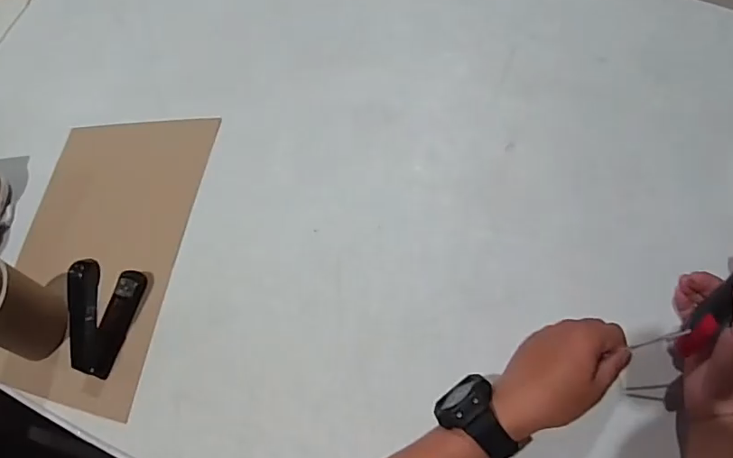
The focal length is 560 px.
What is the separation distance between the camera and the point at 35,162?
2.322 feet

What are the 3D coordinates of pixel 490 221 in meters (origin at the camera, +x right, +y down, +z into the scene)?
(0.119, -0.008, 0.520)

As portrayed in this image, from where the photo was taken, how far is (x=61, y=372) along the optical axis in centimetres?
53.7

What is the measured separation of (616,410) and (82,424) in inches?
20.48

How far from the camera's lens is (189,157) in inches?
25.22

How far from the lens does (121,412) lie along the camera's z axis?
0.498 m

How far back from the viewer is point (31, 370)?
0.543 meters

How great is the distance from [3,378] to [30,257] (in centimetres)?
16.1

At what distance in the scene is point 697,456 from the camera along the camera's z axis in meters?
0.356

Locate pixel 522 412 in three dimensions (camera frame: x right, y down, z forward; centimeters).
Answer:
(11.2, 12.5, 36.2)

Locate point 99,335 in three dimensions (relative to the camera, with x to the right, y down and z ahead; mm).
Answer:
(-282, 112, 533)

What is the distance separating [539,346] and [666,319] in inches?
5.88

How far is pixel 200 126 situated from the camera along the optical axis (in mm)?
662

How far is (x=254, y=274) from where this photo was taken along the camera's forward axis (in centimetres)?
53.8

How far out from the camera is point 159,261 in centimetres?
57.5
